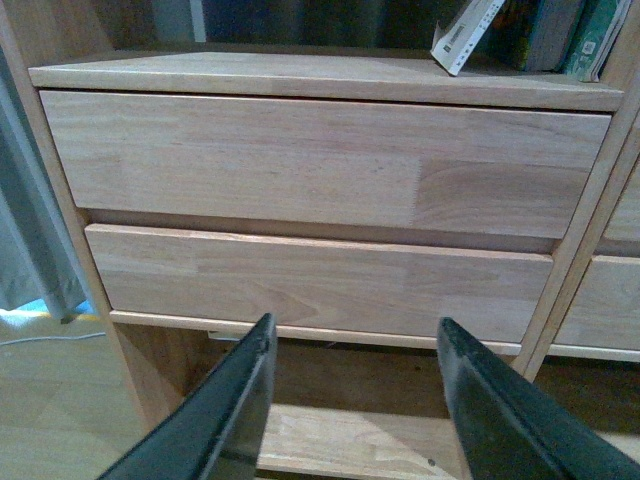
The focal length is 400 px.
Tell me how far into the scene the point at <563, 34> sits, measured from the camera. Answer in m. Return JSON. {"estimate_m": 0.411}
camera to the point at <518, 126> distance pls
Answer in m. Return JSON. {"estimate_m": 0.366}
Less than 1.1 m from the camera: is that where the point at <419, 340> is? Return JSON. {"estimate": true}
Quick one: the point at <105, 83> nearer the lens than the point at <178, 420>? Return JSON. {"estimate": false}
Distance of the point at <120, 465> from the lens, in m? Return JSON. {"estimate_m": 0.056}
